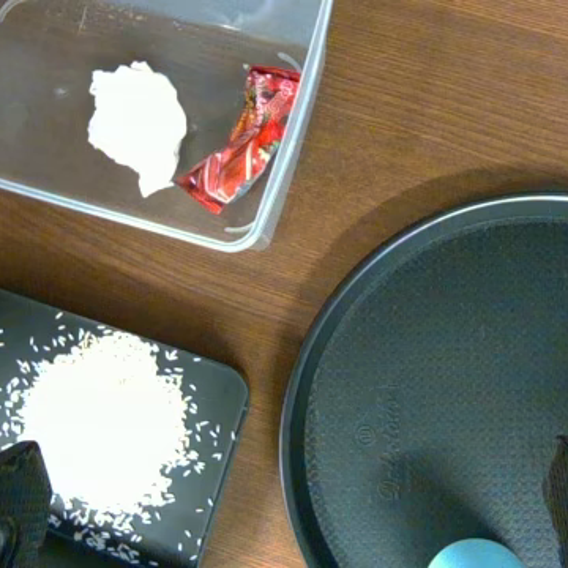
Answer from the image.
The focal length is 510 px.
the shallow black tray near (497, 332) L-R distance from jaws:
14cm to the right
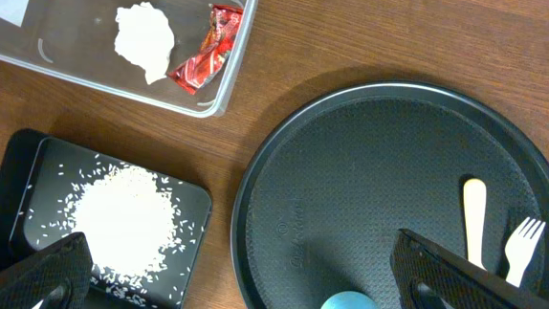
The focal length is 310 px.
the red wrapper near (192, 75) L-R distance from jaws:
6cm to the left
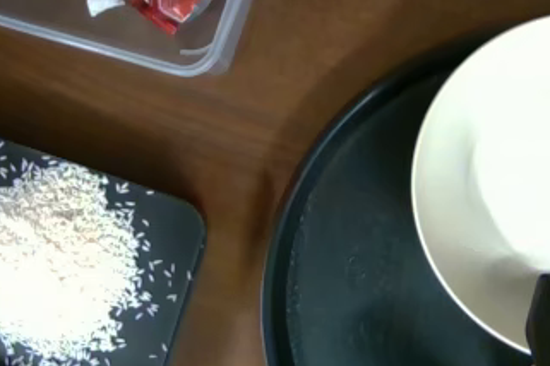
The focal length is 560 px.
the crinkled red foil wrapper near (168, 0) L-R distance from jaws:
6cm to the left
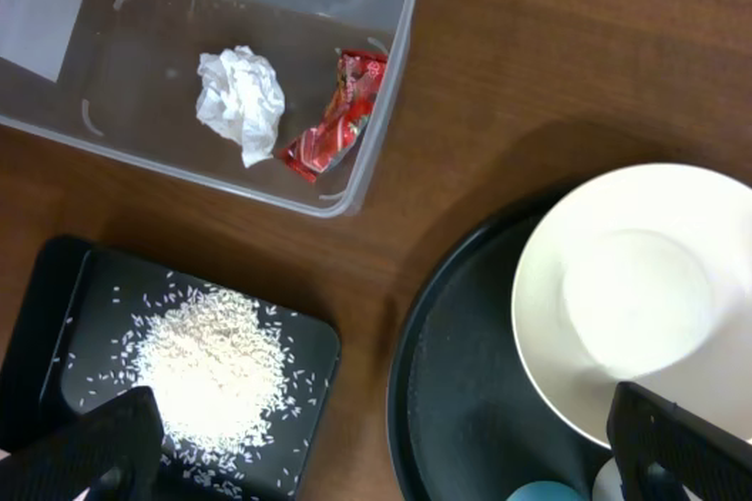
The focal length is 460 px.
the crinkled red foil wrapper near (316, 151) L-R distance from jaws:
6cm to the left
